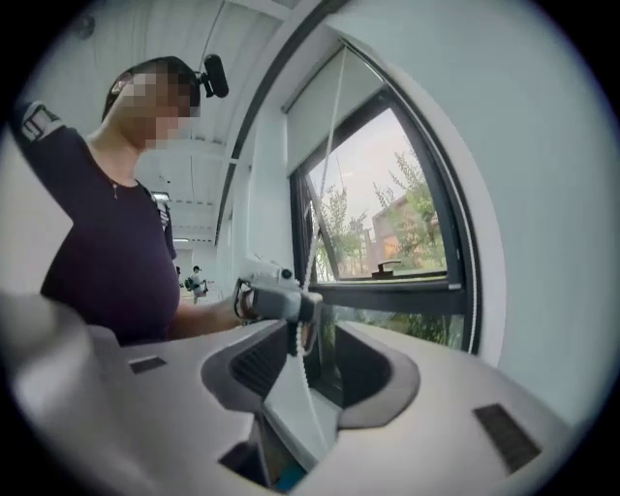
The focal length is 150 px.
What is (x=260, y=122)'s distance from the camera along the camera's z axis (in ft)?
2.670

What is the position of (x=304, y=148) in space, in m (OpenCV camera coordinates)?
(-0.043, -0.594, 0.752)

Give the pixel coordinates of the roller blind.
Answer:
[327, 102]

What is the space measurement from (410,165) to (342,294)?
618 millimetres

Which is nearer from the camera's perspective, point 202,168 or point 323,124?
point 323,124

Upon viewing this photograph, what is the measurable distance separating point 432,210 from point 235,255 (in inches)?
62.09

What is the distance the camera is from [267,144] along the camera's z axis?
0.827 m

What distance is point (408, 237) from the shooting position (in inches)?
22.26

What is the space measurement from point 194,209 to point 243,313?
3898 mm

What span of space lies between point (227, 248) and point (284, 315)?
3207mm

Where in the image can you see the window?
[387, 222]

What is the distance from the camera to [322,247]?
93.6 centimetres

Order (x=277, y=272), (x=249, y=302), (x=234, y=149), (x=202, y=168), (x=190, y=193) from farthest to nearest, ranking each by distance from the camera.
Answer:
(x=190, y=193)
(x=202, y=168)
(x=234, y=149)
(x=277, y=272)
(x=249, y=302)

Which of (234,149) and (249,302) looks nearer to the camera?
(249,302)

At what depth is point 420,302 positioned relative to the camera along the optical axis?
350 mm

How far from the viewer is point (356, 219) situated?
2.464 ft

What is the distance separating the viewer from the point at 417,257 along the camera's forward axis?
21.38 inches

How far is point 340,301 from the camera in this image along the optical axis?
0.599 m

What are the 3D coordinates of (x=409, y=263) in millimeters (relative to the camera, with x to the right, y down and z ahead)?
(428, 60, 572)
